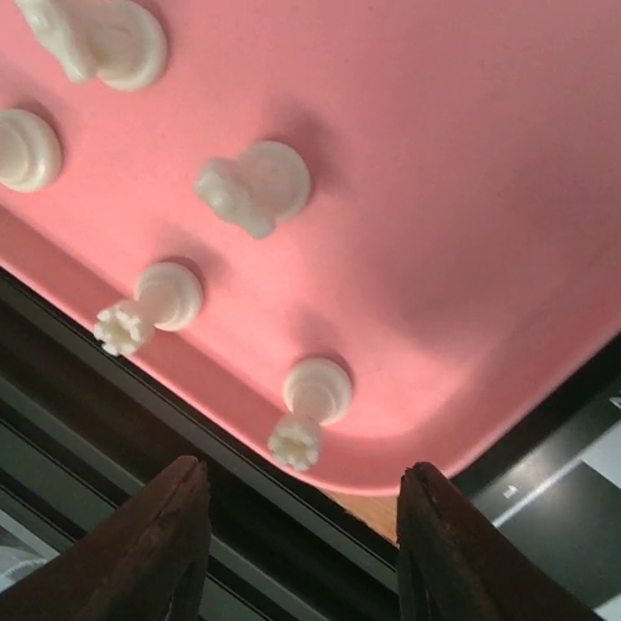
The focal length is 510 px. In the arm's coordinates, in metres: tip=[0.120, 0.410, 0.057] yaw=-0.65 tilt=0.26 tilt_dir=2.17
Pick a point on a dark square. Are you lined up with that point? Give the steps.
Dark square: at (583, 530)
Spot straight below the gripper: (326, 442)
Gap right in the image ~ 0.057 m
Gap up in the image ~ -0.021 m
Image right, in the arm's axes = (cos(yaw), sin(yaw)) = (cos(-0.65), sin(-0.65)) = (0.796, -0.605)
Image up, in the arm's axes = (-sin(yaw), cos(yaw)) = (0.605, 0.796)
Move = gap right * image right + gap up * image up = 0.057 * (0.796, -0.605) + (-0.021) * (0.605, 0.796) = (0.033, -0.051) m
New position = tip + move = (0.120, 0.410) + (0.033, -0.051) = (0.153, 0.359) m
Distance to move = sqrt(0.033**2 + (-0.051)**2) = 0.061 m
Lined up (within 0.02 m)? 0.061 >= 0.02, so no
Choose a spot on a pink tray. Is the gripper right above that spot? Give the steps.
Pink tray: at (512, 151)
Spot straight below the gripper: (326, 442)
Gap right in the image ~ 0.032 m
Gap up in the image ~ 0.059 m
Image right, in the arm's axes = (cos(yaw), sin(yaw)) = (cos(-0.65), sin(-0.65)) = (0.796, -0.605)
Image up, in the arm's axes = (-sin(yaw), cos(yaw)) = (0.605, 0.796)
Move = gap right * image right + gap up * image up = 0.032 * (0.796, -0.605) + 0.059 * (0.605, 0.796) = (0.061, 0.028) m
New position = tip + move = (0.120, 0.410) + (0.061, 0.028) = (0.181, 0.438) m
Distance to move = sqrt(0.061**2 + 0.028**2) = 0.067 m
Lined up (within 0.02 m)? 0.067 >= 0.02, so no
